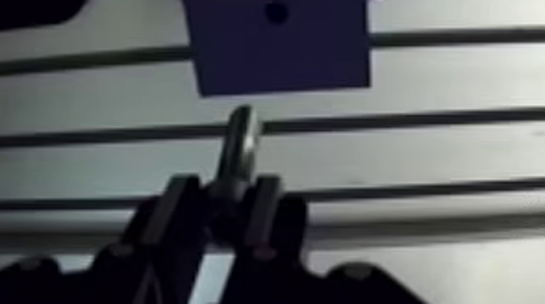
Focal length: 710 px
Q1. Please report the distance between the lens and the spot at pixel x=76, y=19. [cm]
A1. 37.0

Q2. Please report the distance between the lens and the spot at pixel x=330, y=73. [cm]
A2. 29.6

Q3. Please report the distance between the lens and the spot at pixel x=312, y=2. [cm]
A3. 27.9

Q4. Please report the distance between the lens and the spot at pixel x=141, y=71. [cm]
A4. 38.5

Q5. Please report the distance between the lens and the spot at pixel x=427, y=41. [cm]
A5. 36.3

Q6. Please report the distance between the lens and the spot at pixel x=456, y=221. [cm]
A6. 42.7

